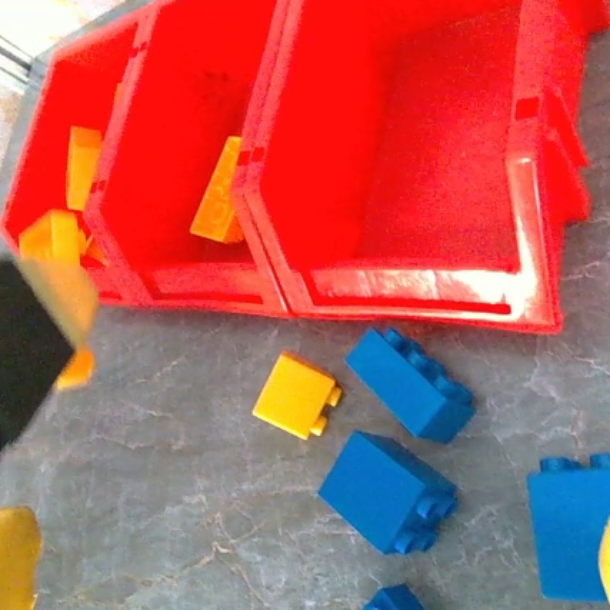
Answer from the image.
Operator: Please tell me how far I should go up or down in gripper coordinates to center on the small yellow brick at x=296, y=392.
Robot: down by 7.1cm
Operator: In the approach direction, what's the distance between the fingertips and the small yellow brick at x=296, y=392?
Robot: approximately 15.5cm
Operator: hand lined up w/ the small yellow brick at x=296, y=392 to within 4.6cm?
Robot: no
